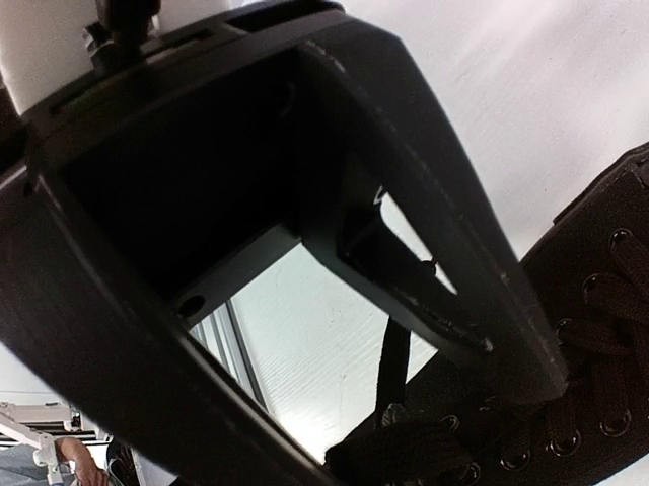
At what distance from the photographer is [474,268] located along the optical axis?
0.173 feet

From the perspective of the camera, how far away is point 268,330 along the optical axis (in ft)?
0.880

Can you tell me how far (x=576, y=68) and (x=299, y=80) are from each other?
0.143 meters

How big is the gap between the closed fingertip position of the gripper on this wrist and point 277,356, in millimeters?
169

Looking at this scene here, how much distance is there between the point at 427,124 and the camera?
5.5 centimetres

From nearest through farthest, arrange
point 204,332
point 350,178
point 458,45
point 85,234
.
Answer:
point 85,234, point 350,178, point 458,45, point 204,332

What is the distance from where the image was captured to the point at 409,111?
0.179ft

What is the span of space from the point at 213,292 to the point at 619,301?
0.113 meters

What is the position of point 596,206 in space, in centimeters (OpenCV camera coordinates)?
(9.0, -1.2, 8.8)

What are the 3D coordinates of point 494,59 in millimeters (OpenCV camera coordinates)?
(92, -96, 148)

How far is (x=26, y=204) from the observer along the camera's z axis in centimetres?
3.5

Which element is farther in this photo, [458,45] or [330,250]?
[458,45]

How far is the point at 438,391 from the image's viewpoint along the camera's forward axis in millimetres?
111

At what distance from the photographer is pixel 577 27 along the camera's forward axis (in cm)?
11.3

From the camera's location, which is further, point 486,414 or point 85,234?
point 486,414

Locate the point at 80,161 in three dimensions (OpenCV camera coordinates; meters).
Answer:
(-0.034, -0.012, 0.042)

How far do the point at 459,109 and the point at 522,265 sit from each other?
9.5 cm

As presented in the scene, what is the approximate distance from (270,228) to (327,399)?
162 millimetres

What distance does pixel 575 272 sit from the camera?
0.088 metres

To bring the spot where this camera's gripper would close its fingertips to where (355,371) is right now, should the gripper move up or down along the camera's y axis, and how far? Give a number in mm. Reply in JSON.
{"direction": "down", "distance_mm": 25}

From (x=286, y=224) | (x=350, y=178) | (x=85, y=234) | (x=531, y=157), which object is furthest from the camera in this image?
(x=531, y=157)

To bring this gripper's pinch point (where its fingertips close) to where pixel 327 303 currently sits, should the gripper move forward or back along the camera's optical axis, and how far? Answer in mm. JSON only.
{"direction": "forward", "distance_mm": 130}

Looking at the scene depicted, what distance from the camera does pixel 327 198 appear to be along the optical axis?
0.077m

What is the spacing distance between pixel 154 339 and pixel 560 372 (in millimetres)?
70

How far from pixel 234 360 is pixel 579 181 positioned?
28.2cm

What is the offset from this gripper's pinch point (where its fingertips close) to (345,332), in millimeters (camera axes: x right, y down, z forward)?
(15, 3, 114)
